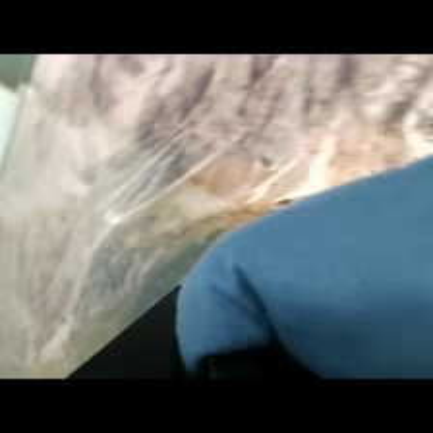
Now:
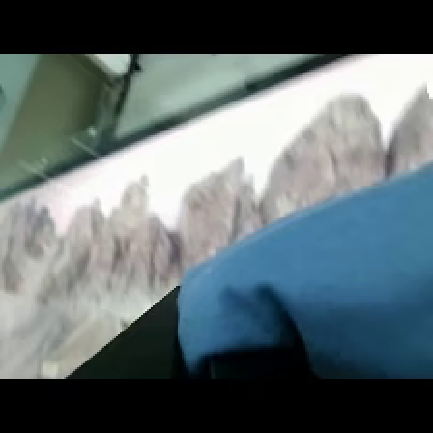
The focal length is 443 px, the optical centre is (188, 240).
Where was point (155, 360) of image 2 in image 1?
on the gripper
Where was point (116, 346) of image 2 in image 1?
on the gripper
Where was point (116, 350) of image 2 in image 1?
on the gripper
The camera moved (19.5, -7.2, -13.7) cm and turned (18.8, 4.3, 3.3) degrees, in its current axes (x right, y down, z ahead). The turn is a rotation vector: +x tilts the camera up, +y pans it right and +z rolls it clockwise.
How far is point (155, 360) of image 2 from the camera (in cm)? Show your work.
In image 1: it moves with the camera, so can't triangulate
Depth ≈ 13.0 cm
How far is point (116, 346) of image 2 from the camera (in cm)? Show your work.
In image 1: it moves with the camera, so can't triangulate
Depth ≈ 13.8 cm
